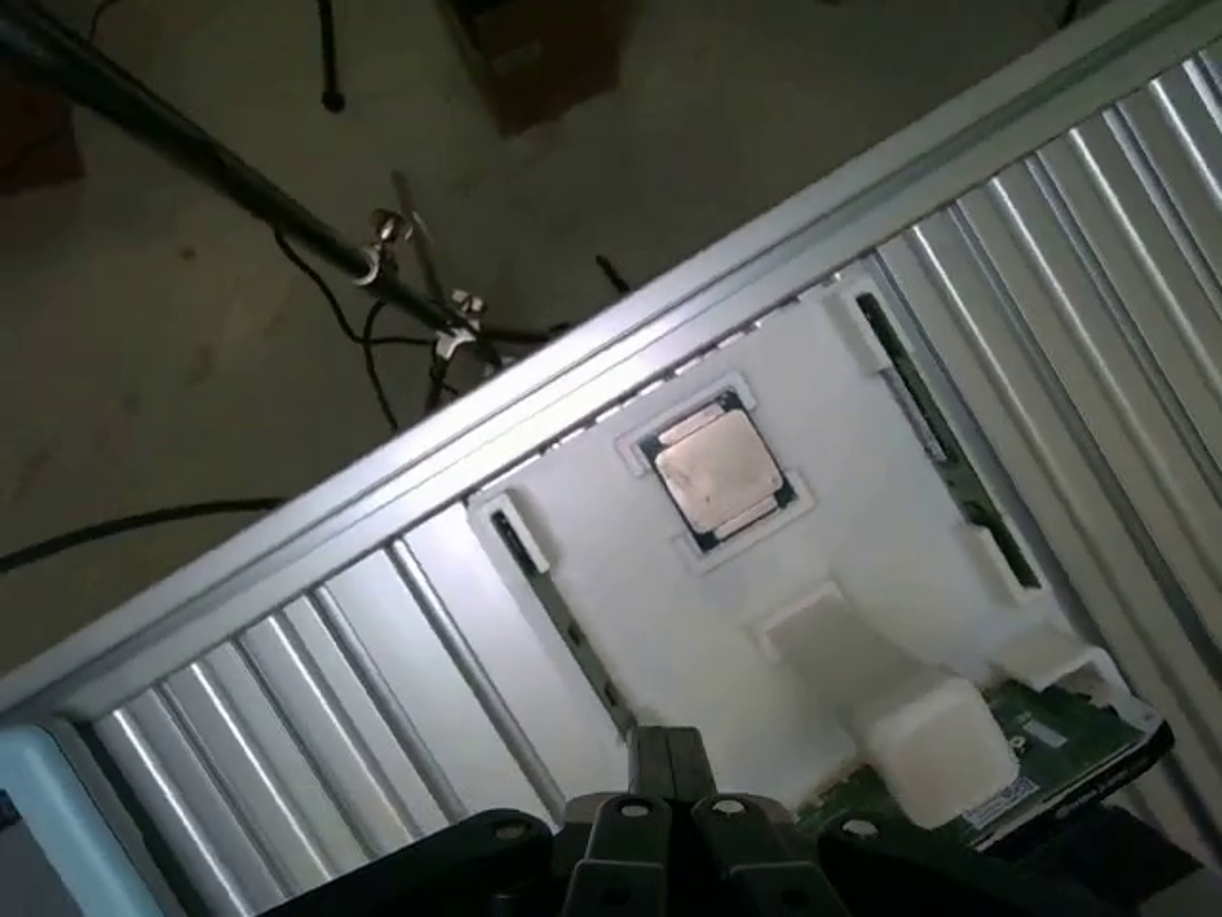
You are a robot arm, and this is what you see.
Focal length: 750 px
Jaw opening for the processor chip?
I'd put it at 0.043 metres.

